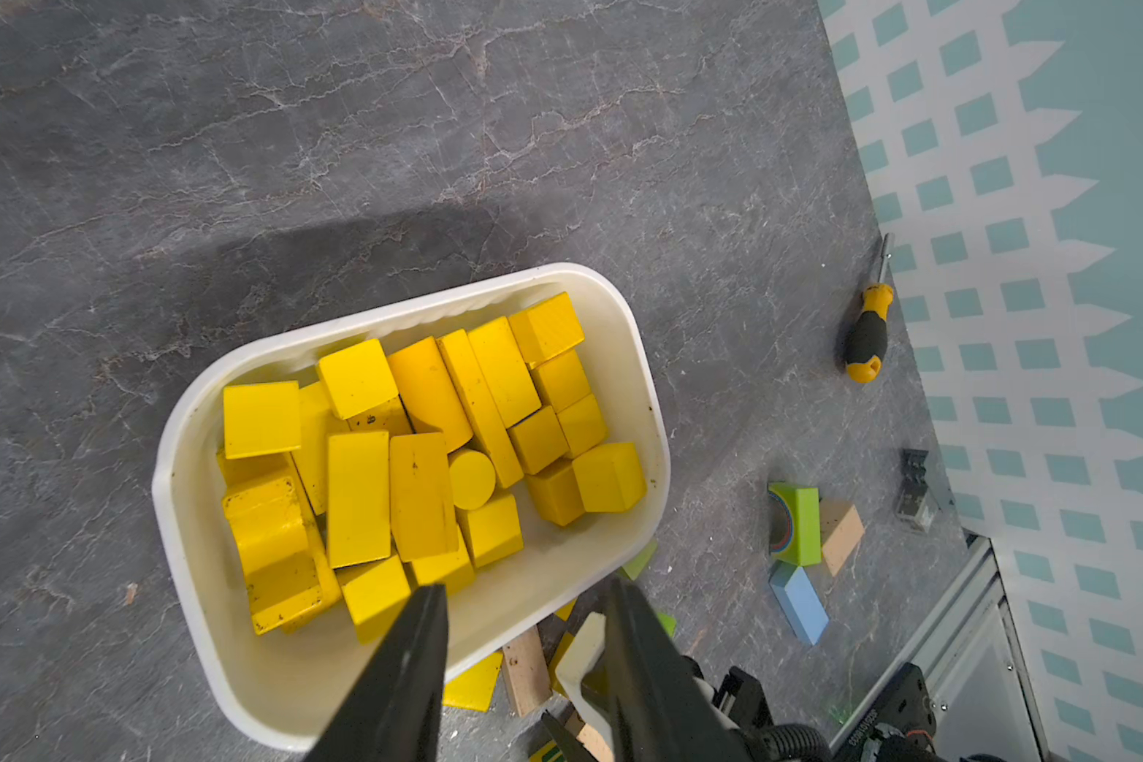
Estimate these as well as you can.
How far from the camera would you say the plain tan wooden plank located at x=528, y=681 is?
(A) 56.9cm
(B) 30.1cm
(C) 107.5cm
=> (B)
Depth of the white plastic tub from the viewer?
(A) 14.6cm
(B) 21.7cm
=> (B)
Range to the screwdriver?
(A) 28.1cm
(B) 47.9cm
=> (B)
camera to the yellow rectangular block located at x=358, y=452 distance pls
(A) 25.1cm
(B) 12.8cm
=> (A)
Jaw opening for the yellow rectangular block located at x=358, y=452?
(A) 0.4cm
(B) 1.5cm
(C) 0.8cm
(D) 2.9cm
=> (D)
